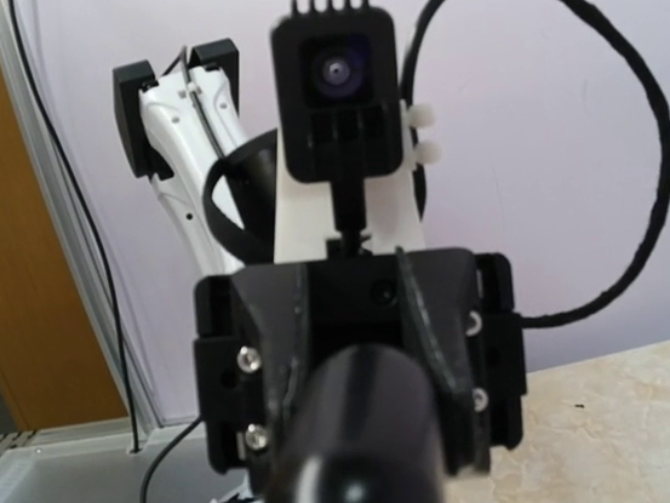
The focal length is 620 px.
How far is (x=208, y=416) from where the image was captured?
17.9 centimetres

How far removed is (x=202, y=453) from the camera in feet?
2.313

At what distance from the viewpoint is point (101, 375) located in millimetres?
1339

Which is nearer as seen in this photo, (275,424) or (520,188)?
(275,424)

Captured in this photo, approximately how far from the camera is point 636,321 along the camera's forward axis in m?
0.716

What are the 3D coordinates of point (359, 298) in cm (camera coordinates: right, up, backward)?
(0.7, -1.3, -17.5)

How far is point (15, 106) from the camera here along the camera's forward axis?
2.156 ft

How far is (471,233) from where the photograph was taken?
0.698 m

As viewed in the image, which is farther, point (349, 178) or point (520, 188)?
point (520, 188)

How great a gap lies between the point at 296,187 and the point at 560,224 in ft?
1.839

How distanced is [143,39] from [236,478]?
492 mm

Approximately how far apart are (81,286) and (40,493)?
26.3cm

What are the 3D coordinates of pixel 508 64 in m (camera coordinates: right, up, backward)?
(0.186, 0.201, -0.637)

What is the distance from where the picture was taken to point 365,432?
0.075 metres

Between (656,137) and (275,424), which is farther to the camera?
(656,137)

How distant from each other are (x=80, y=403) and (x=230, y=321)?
53.46 inches

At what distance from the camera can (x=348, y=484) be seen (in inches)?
2.61

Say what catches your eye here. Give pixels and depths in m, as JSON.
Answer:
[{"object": "pod", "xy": [356, 459], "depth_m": 0.069}]
